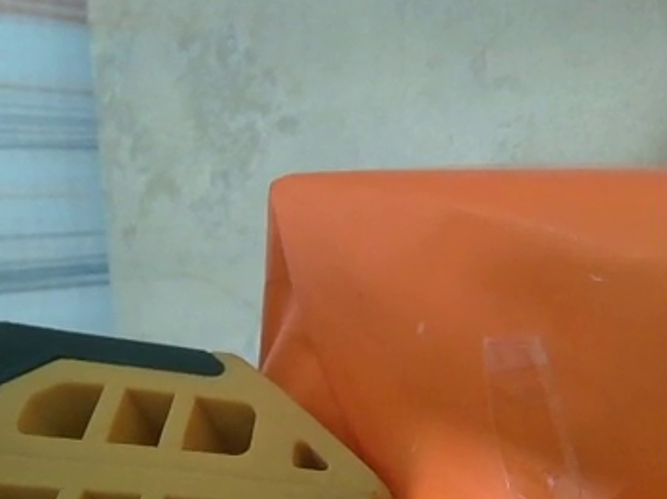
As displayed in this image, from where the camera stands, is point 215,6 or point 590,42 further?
point 215,6

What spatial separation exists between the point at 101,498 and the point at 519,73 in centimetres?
22.7

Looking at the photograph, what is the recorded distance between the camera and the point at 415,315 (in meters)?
0.109

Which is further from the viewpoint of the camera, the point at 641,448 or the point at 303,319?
the point at 303,319

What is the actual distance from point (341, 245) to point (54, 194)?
57.5 cm

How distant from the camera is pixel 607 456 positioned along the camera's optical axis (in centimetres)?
8.5

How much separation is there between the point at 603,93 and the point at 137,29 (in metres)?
0.391

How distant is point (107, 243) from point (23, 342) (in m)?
0.527

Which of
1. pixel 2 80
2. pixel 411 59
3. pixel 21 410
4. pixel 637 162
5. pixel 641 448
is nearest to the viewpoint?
pixel 641 448

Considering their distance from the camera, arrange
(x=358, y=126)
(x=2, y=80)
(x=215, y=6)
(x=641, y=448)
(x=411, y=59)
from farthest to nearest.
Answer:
(x=2, y=80), (x=215, y=6), (x=358, y=126), (x=411, y=59), (x=641, y=448)

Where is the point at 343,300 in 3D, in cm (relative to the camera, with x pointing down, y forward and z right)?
(0.8, 12.1, 0.2)

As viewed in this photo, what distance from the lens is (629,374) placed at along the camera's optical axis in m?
0.081

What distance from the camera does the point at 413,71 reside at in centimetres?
32.7

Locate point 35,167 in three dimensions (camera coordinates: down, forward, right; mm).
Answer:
(-66, 638, -241)

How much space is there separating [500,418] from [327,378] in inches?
1.50

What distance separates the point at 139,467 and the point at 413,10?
0.262 m

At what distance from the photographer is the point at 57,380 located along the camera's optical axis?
119mm

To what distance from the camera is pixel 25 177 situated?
0.635 metres

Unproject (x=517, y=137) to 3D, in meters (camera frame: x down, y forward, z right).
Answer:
(-0.043, 0.283, 0.071)

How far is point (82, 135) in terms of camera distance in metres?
0.658

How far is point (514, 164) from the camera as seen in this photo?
0.285 meters

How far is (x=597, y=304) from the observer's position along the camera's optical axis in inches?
3.30
